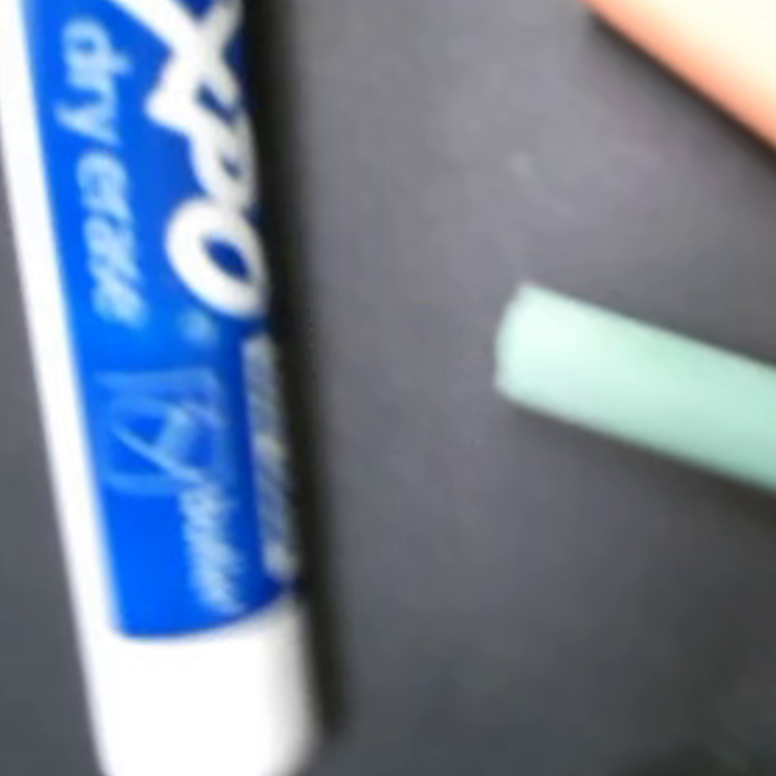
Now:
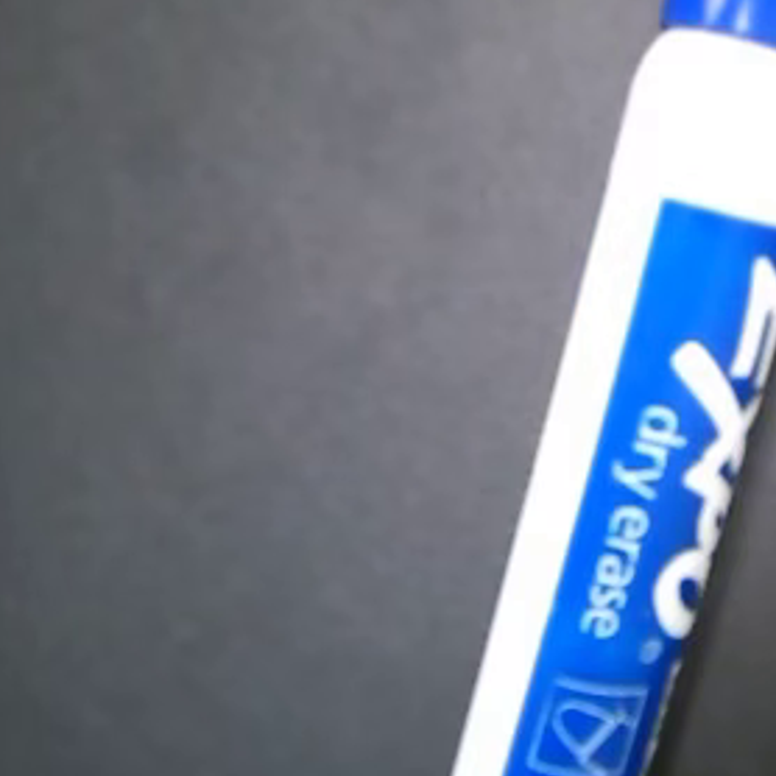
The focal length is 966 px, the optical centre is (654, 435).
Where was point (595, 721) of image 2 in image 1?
[159, 417]
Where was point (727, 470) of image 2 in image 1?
[210, 100]
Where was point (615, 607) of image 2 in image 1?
[125, 279]
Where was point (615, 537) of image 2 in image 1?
[91, 196]
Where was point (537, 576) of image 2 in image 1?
[34, 269]
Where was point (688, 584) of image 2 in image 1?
[220, 249]
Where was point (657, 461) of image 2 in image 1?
[104, 95]
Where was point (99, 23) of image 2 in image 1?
out of view
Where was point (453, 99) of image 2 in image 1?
out of view
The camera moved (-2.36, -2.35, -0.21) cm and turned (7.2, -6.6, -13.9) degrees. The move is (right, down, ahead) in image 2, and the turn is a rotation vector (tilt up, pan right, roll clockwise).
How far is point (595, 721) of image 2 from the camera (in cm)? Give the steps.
In image 1: (159, 417)
Lens distortion: small
Corrected for the turn = (159, 417) rotated by (-7.2, 6.6, 13.9) degrees = (295, 436)
Disparity in x = 295 - 595 = -300 px
Pixels from centre = 295 - 654 = -359 px
Depth = (focal length × move right - pixels from centre × move ahead) / disparity = (966 × (-2.36) - (-359) × (-0.21)) / (-300) = (-2279.76 - 75.39) / (-300) = -2355.15 / (-300) = 7.9 cm
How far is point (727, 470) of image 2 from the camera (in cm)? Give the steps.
In image 1: (210, 100)
Lens distortion: small
Corrected for the turn = (210, 100) rotated by (-7.2, 6.6, 13.9) degrees = (423, 165)
Disparity in y = 165 - 470 = -305 px
Pixels from centre = 165 - 435 = -270 px
Depth = (focal length × move down - pixels from centre × move ahead) / disparity = (966 × (-2.35) - (-270) × (-0.21)) / (-305) = (-2270.1 - 56.7) / (-305) = -2326.8 / (-305) = 7.6 cm
